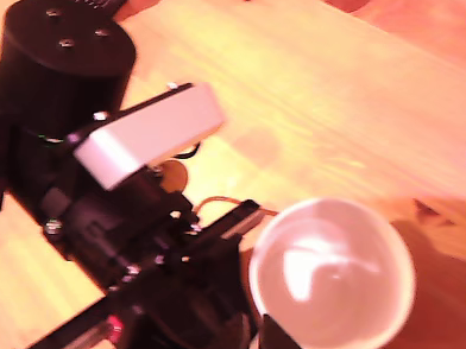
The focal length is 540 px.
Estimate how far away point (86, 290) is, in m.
0.45
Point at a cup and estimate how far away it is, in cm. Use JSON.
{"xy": [333, 274], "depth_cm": 29.6}
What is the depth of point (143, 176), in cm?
29.4
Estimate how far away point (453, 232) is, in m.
0.34
